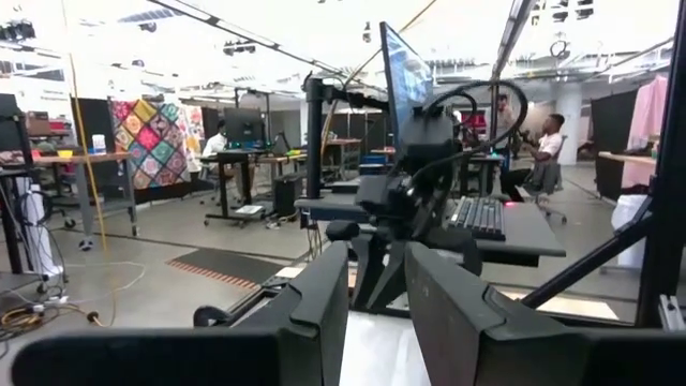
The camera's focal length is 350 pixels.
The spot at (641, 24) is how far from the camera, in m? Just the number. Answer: 4.627
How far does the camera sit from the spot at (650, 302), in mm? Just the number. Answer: 552
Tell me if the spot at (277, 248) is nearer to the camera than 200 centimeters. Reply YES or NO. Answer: NO
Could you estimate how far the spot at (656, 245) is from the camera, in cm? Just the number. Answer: 53.4
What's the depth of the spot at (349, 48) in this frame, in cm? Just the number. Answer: 527.9
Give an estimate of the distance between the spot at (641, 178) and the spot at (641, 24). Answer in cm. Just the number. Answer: 229.6
